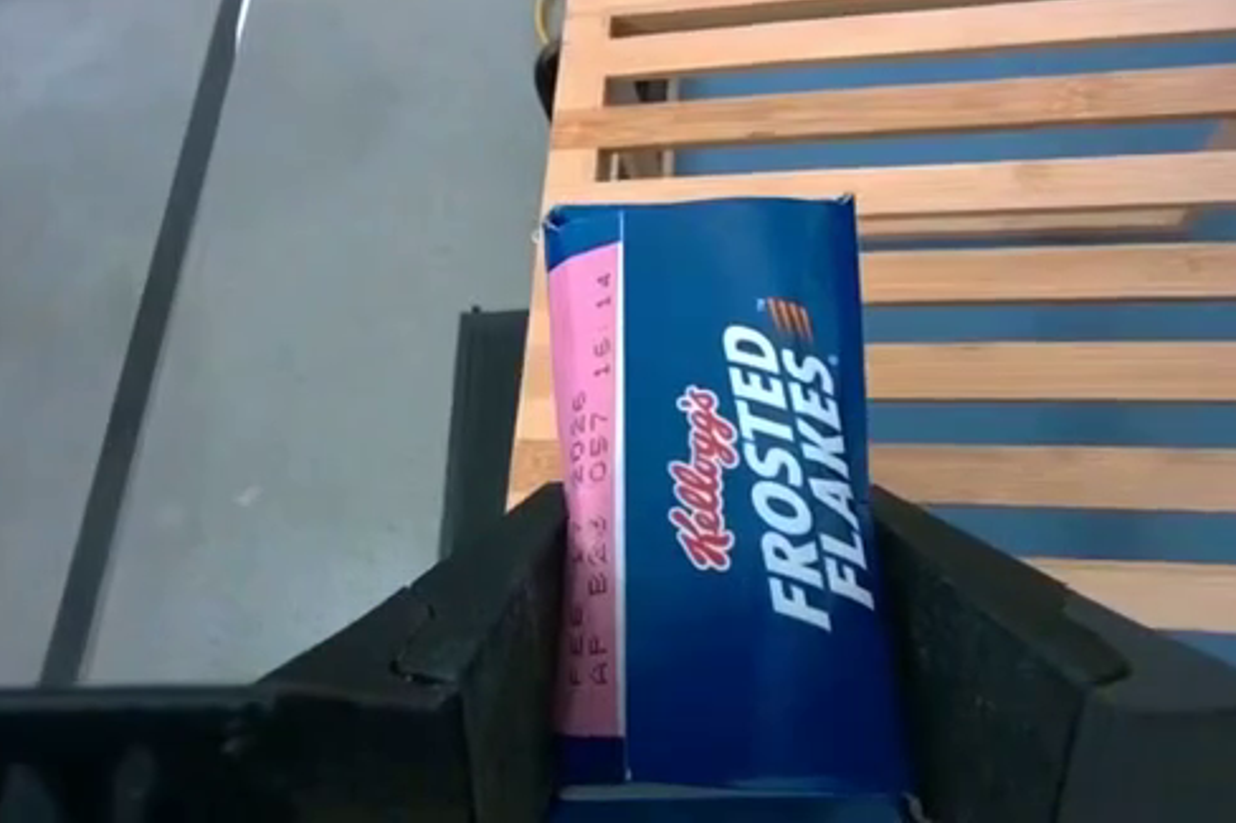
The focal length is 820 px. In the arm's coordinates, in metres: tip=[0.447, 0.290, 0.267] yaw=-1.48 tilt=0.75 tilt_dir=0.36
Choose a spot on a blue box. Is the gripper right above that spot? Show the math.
Blue box: at (723, 495)
Spot straight below the gripper: (713, 518)
Error right in the picture ~ 0.005 m
Error up in the picture ~ -0.003 m
Picture right, in the arm's axes = (cos(yaw), sin(yaw)) = (cos(-1.48), sin(-1.48)) = (0.091, -0.996)
Picture up, in the arm's axes = (-sin(yaw), cos(yaw)) = (0.996, 0.091)
Move = error right * picture right + error up * picture up = 0.005 * (0.091, -0.996) + (-0.003) * (0.996, 0.091) = (-0.003, -0.005) m
Goal = tip + move = (0.447, 0.290) + (-0.003, -0.005) = (0.444, 0.285) m
Length of the move = sqrt((-0.003)**2 + (-0.005)**2) = 0.006 m
Lined up (within 0.02 m)? 0.006 < 0.02, so yes
